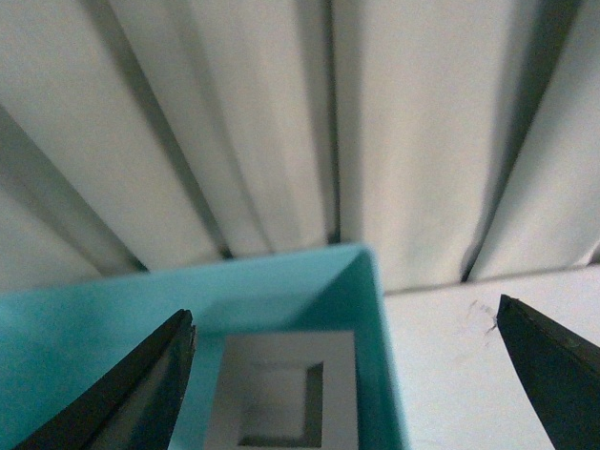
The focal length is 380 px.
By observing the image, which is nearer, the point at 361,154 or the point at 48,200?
the point at 361,154

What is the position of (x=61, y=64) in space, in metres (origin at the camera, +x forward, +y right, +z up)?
(0.161, -0.102, 0.069)

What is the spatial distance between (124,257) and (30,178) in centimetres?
8.7

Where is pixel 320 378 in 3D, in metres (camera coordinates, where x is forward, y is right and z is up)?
(0.212, 0.012, -0.086)

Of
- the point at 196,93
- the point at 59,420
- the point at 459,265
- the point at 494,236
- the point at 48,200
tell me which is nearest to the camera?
the point at 59,420

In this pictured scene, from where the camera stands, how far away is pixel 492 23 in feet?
0.536

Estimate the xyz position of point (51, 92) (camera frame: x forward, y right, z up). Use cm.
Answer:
(16.6, -11.0, 5.9)

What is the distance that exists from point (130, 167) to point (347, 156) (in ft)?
0.392

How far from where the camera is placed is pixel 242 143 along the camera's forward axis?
0.188 metres

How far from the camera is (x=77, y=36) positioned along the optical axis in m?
0.157

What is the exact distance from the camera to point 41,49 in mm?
154

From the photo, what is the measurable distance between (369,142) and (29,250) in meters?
0.251

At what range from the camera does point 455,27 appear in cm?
15.9

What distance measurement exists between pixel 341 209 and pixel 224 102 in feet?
0.346

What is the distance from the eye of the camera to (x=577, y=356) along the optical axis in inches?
2.94

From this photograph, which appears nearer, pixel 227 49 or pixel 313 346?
pixel 227 49

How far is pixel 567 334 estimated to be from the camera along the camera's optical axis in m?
0.082

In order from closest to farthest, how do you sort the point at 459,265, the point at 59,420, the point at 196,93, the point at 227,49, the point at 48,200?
the point at 59,420 < the point at 227,49 < the point at 196,93 < the point at 48,200 < the point at 459,265

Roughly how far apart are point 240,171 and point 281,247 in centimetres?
7.4

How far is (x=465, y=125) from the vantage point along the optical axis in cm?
20.5

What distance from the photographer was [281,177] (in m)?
0.209

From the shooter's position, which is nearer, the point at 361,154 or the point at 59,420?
the point at 59,420

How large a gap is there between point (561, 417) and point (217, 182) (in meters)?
0.182
